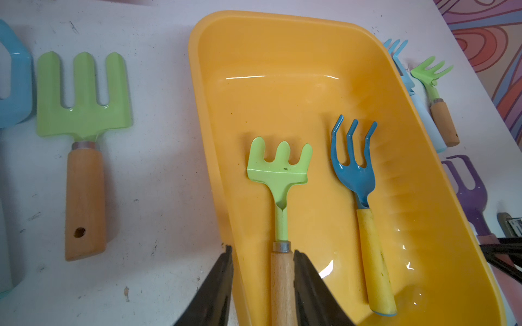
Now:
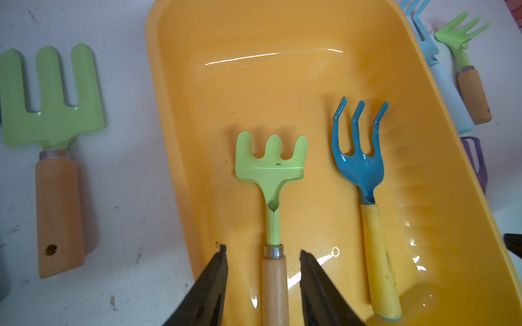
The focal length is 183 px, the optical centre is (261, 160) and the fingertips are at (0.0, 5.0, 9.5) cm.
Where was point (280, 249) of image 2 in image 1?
[288, 245]
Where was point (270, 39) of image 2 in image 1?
[279, 63]
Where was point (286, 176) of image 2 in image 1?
[292, 180]
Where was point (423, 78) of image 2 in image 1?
[405, 103]
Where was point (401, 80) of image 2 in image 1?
[387, 104]
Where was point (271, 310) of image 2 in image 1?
[281, 302]
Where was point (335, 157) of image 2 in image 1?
[334, 166]
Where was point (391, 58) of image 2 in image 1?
[378, 86]
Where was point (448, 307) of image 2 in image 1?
[436, 305]
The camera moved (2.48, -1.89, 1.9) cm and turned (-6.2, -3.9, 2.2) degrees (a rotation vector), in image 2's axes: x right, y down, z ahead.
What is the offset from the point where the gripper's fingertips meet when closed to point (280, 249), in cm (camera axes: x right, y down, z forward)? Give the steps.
Same point in image 1: (288, 245)
Lens distortion: small
With the camera's turn undone = (288, 245) rotated by (6.2, 3.9, -2.2) degrees = (302, 222)
Parallax in y = 222 − 249 = -27 px
Pixels from centre = 222 − 160 = 62 px
Depth = (focal length × move down − pixels from centre × move ahead) / parallax = (183 × (-1.89) − 62 × 1.9) / (-27) = (-345.87 − 117.8) / (-27) = -463.67 / (-27) = 17.2 cm
Right of the camera ≈ 1.8 cm
Down from the camera ≈ 7.9 cm
Offset = (right, down, depth) − fingertips = (1.8, 7.9, 17.2) − (0.0, 5.0, 9.5) = (1.8, 2.9, 7.7) cm
Between the fingers? no
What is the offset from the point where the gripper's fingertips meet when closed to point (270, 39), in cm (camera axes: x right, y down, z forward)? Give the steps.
Same point in image 1: (279, 63)
Lens distortion: small
With the camera's turn undone = (279, 63) rotated by (6.2, 3.9, -2.2) degrees = (289, 34)
Parallax in x = 289 − 270 = 19 px
Pixels from centre = 289 − 261 = 28 px
Depth = (focal length × move right − pixels from centre × move ahead) / parallax = (183 × 2.48 − 28 × 1.9) / 19 = (453.84 − 53.2) / 19 = 400.64 / 19 = 21.1 cm
Right of the camera ≈ 1.1 cm
Down from the camera ≈ -13.1 cm
Offset = (right, down, depth) − fingertips = (1.1, -13.1, 21.1) − (0.0, 5.0, 9.5) = (1.1, -18.1, 11.6) cm
Between the fingers? no
